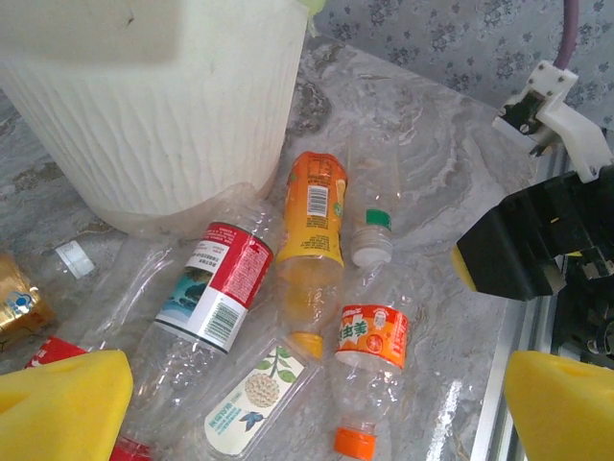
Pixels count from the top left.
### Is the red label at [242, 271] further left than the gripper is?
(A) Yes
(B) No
A

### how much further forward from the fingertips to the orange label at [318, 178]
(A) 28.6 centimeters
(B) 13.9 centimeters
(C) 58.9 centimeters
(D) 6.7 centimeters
A

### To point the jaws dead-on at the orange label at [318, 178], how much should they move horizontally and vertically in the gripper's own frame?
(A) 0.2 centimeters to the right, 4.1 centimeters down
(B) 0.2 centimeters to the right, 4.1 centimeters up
A

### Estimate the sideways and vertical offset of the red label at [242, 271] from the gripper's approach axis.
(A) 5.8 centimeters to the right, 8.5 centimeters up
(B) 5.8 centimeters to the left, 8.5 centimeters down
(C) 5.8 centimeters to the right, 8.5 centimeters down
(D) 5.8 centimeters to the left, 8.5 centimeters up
B

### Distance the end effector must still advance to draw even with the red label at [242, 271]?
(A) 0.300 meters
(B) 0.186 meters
B

